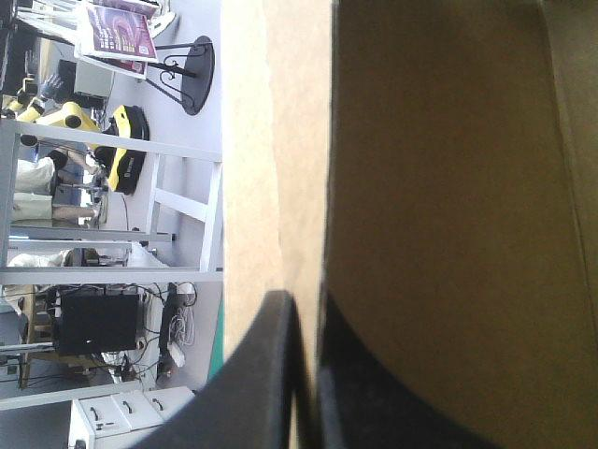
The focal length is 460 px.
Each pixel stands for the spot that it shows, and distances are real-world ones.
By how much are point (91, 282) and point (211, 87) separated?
134.6cm

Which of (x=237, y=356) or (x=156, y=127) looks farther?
(x=156, y=127)

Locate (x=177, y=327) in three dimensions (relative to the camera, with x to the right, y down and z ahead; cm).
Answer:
(-69.6, 74.3, 272.6)

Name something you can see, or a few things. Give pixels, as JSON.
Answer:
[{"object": "board", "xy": [440, 187]}]

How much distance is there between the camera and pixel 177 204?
8.179 ft

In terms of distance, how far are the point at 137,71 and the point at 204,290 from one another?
1.544m

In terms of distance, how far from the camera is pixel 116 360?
303.3 centimetres

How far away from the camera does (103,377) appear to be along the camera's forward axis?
10.233 feet

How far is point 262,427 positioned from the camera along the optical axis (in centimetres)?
6.3

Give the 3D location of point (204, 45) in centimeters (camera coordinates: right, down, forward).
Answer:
(-54.6, -93.3, 277.3)

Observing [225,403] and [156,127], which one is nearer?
[225,403]

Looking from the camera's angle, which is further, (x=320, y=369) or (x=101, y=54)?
(x=101, y=54)

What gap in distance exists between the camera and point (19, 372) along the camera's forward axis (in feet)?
9.923

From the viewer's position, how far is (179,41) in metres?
3.136

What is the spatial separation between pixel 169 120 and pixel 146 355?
1530mm

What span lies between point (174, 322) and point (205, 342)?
40.5 cm

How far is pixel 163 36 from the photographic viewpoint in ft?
11.278

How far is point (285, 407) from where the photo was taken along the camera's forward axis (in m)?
0.079
